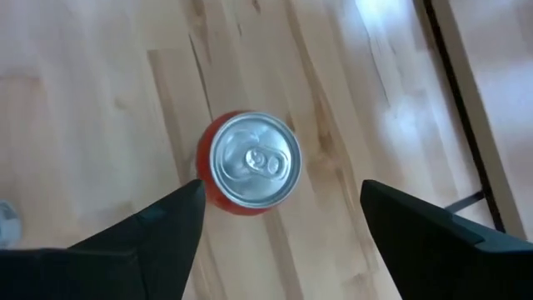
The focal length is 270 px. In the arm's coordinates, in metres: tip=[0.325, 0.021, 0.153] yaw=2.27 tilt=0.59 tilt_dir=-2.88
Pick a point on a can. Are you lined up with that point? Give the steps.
Can: pixel (248, 154)
Spot straight below the gripper: (263, 193)
Gap right in the picture ≈ -0.009 m
Gap up in the picture ≈ 0.021 m
Picture right, in the arm's axes = (cos(yaw), sin(yaw)) = (cos(2.27), sin(2.27)) = (-0.644, 0.765)
Picture up, in the arm's axes = (-sin(yaw), cos(yaw)) = (-0.765, -0.644)
Move = gap right * picture right + gap up * picture up = -0.009 * (-0.644, 0.765) + 0.021 * (-0.765, -0.644) = (-0.010, -0.020) m
Target = tip + move = (0.325, 0.021) + (-0.010, -0.020) = (0.315, 0.001) m
Length of the move = sqrt((-0.010)^2 + (-0.020)^2) = 0.022 m
Lined up (within 0.02 m)? 0.022 >= 0.02, so no
